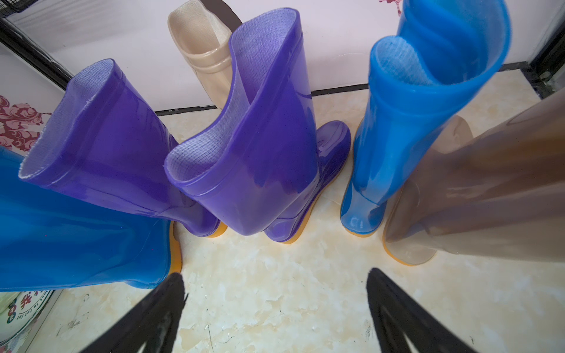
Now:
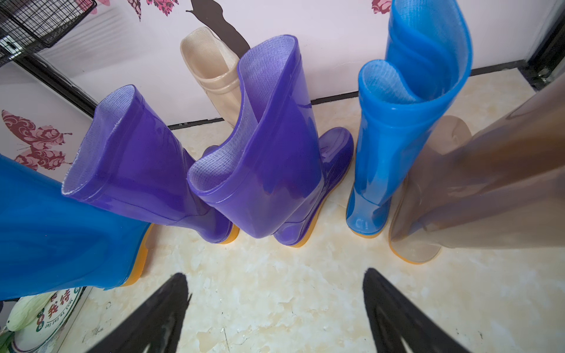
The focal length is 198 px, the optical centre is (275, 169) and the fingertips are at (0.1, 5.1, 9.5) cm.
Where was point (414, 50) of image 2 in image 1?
[433, 30]
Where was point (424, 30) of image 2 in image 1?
[447, 4]
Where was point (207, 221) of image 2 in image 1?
[193, 214]
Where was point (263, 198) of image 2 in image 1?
[253, 191]
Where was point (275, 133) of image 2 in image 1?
[269, 118]
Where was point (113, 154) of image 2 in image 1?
[84, 134]
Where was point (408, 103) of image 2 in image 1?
[429, 85]
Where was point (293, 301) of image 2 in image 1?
[282, 300]
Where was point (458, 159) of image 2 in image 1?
[462, 158]
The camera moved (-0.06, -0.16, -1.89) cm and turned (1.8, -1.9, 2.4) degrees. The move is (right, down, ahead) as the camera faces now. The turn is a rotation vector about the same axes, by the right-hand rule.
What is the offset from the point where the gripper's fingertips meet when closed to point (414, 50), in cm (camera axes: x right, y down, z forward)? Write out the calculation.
In image 1: (433, 30)
Lens distortion: small
Corrected for the turn = (433, 30) rotated by (-1.8, 1.9, -2.4) degrees = (434, 29)
Disparity in y = 29 - 50 = -21 px
Pixels from centre = 29 - 169 = -140 px
Depth = (focal length × move down - pixels from centre × move ahead) / disparity = (198 × (-0.16) - (-140) × (-1.89)) / (-21) = (-31.68 - 264.6) / (-21) = -296.28 / (-21) = 14.1 cm
Right of the camera ≈ 9.9 cm
Down from the camera ≈ -7.9 cm
From the fingertips = (right, down, depth) - fingertips = (9.9, -7.9, 14.1) - (0.1, 5.1, 9.5) = (9.8, -13.0, 4.6) cm
Is that point where the fingertips would close? no
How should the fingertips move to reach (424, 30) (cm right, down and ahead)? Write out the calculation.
In image 1: (447, 4)
Lens distortion: small
Corrected for the turn = (447, 4) rotated by (-1.8, 1.9, -2.4) degrees = (447, 3)
Disparity in y = 3 - 30 = -27 px
Pixels from centre = 3 - 169 = -166 px
Depth = (focal length × move down - pixels from centre × move ahead) / disparity = (198 × (-0.16) - (-166) × (-1.89)) / (-27) = (-31.68 - 313.74) / (-27) = -345.42 / (-27) = 12.8 cm
Right of the camera ≈ 9.7 cm
Down from the camera ≈ -8.4 cm
From the fingertips = (right, down, depth) - fingertips = (9.7, -8.4, 12.8) - (0.1, 5.1, 9.5) = (9.6, -13.5, 3.3) cm
Is that point where the fingertips would close? no
